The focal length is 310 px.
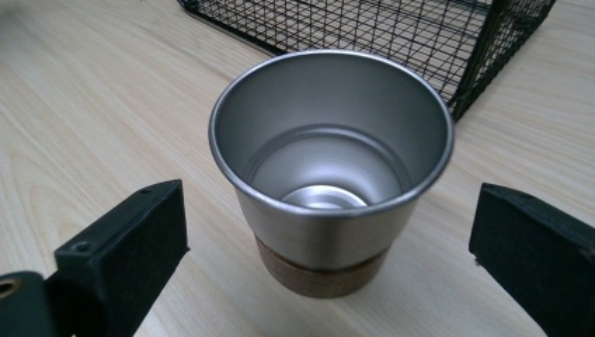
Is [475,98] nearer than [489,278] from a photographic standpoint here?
No

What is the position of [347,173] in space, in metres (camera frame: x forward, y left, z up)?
(0.163, -0.027, -0.003)

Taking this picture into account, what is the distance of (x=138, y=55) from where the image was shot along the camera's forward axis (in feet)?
0.947

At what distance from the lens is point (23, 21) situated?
13.42 inches

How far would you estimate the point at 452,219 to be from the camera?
0.551ft

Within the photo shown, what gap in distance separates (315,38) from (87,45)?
0.227 m

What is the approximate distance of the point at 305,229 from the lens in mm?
85

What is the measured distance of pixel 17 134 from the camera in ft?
0.735

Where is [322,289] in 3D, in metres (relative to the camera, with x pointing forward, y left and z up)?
(0.133, -0.011, -0.053)

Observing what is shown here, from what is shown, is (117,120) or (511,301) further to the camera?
(117,120)

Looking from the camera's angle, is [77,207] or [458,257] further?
[77,207]

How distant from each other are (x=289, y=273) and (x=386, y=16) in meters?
0.296

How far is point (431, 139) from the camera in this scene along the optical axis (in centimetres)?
10.5

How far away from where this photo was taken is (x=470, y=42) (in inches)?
10.96

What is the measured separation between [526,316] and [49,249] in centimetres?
24.1

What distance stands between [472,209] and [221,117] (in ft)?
0.483

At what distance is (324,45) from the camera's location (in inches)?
11.28
